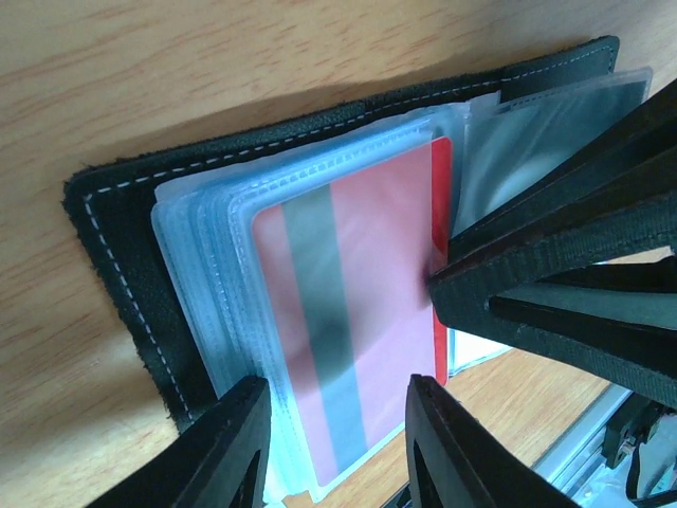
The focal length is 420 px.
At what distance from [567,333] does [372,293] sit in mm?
45

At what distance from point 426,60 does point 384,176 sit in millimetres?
32

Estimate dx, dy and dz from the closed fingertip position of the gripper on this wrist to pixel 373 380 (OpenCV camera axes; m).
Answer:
(0.010, 0.001, 0.017)

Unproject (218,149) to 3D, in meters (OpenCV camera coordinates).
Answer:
(-0.022, -0.019, 0.077)

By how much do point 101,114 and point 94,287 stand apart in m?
0.031

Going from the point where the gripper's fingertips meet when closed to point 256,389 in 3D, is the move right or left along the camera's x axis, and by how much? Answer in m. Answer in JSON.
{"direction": "left", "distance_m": 0.017}

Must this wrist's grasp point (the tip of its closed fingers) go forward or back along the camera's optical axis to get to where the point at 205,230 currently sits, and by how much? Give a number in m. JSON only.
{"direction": "back", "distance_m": 0.020}

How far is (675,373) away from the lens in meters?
0.084

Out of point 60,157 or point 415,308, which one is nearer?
point 60,157

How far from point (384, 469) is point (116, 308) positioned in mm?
124

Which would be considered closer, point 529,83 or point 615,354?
point 615,354

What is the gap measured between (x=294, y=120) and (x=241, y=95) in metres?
0.012

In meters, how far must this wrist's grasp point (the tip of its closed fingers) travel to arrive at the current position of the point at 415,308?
0.032

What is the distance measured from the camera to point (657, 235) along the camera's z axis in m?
0.071

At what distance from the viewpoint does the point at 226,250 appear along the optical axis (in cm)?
7.6

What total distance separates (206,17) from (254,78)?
0.041 ft

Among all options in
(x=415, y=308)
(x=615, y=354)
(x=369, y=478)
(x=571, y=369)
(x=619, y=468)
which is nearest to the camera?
(x=615, y=354)

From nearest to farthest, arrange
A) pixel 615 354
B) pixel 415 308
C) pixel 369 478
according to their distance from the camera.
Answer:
pixel 615 354 < pixel 415 308 < pixel 369 478

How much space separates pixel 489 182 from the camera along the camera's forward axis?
4.40 inches

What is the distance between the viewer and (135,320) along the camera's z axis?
3.18 inches

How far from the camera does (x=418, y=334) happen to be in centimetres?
11.6

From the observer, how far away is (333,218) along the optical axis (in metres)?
0.084

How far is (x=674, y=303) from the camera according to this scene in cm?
10.4

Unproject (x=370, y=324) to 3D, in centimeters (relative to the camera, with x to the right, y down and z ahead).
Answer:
(0.9, 1.8, 10.3)

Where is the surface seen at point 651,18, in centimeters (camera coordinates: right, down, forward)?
(11.0, -8.1, 14.4)

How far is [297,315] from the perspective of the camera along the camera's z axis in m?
0.088

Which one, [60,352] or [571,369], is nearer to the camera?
[60,352]
